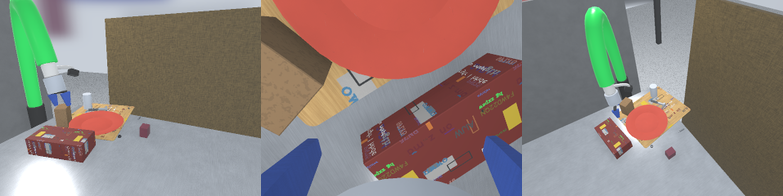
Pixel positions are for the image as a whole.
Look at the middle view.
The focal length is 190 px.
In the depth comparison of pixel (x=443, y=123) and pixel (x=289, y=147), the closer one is pixel (x=443, y=123).
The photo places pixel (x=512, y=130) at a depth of 23.2 cm.
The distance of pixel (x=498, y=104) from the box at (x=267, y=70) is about 21.8 cm.
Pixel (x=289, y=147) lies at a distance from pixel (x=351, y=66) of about 13.3 cm.
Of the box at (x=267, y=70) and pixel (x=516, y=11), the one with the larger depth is pixel (x=516, y=11).
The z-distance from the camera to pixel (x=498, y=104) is 21.3 cm.
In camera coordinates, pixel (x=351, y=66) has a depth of 20.8 cm.
